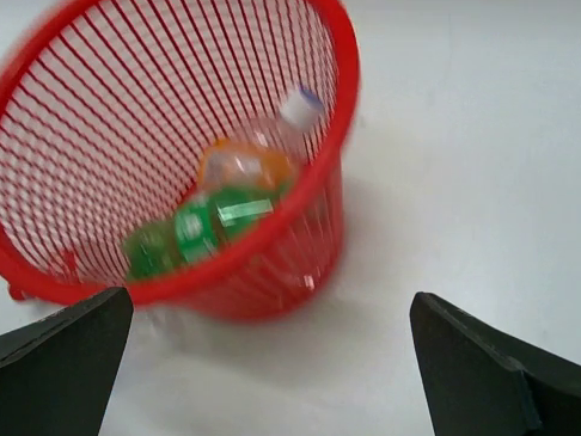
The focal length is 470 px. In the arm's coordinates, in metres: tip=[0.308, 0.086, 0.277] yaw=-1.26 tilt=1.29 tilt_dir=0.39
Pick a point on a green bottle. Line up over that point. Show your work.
Green bottle: pixel (195, 231)
Where the gripper would land: (369, 389)
Offset right in the picture ≈ -0.092 m
Offset up in the picture ≈ 0.088 m
Picture right, in the arm's axes = (cos(yaw), sin(yaw)) = (cos(-1.26), sin(-1.26)) = (0.306, -0.952)
Picture up, in the arm's axes = (-sin(yaw), cos(yaw)) = (0.952, 0.306)
Move = offset right · picture right + offset up · picture up = -0.092 · (0.306, -0.952) + 0.088 · (0.952, 0.306) = (0.056, 0.115) m
Target = tip + move = (0.308, 0.086) + (0.056, 0.115) = (0.364, 0.201) m
Distance to move = √(0.056² + 0.115²) = 0.128 m
Lined up to begin with (within 0.02 m)? 0.128 ≥ 0.02, so no
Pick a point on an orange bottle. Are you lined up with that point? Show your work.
Orange bottle: pixel (248, 165)
Where the gripper would land: (369, 389)
Offset right in the picture ≈ -0.066 m
Offset up in the picture ≈ 0.149 m
Picture right, in the arm's axes = (cos(yaw), sin(yaw)) = (cos(-1.26), sin(-1.26)) = (0.306, -0.952)
Picture up, in the arm's axes = (-sin(yaw), cos(yaw)) = (0.952, 0.306)
Move = offset right · picture right + offset up · picture up = -0.066 · (0.306, -0.952) + 0.149 · (0.952, 0.306) = (0.122, 0.108) m
Target = tip + move = (0.308, 0.086) + (0.122, 0.108) = (0.430, 0.194) m
Distance to move = √(0.122² + 0.108²) = 0.163 m
Lined up (within 0.02 m)? 0.163 ≥ 0.02, so no
